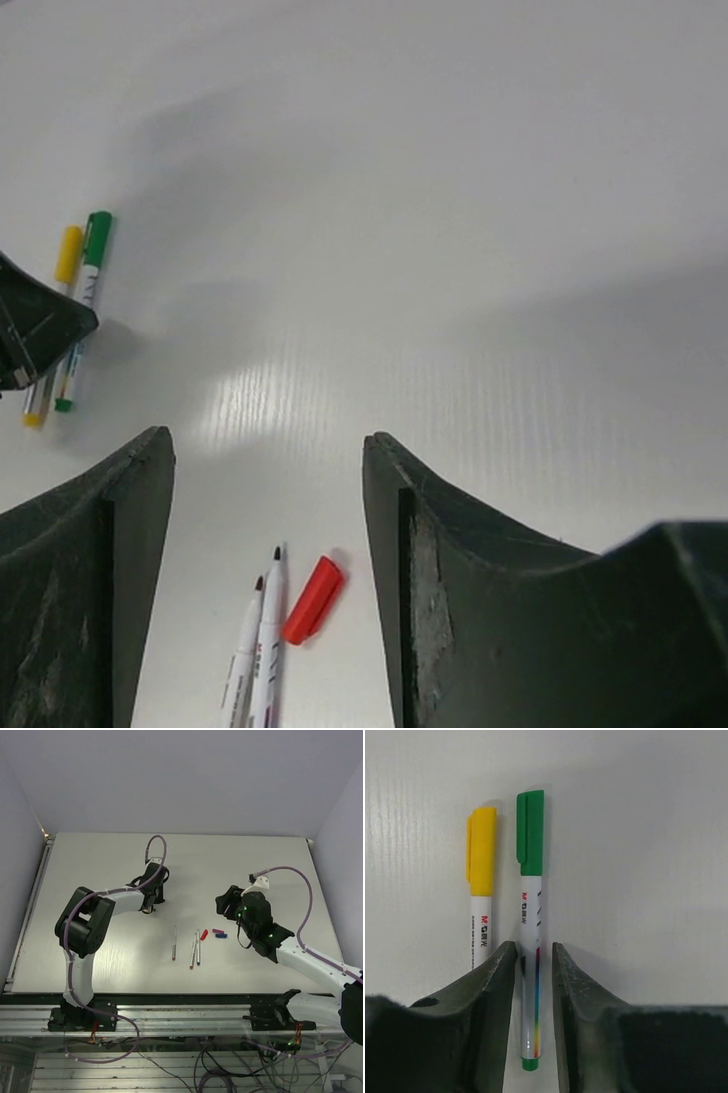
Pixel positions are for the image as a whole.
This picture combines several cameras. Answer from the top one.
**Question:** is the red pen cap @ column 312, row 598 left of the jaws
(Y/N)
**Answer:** N

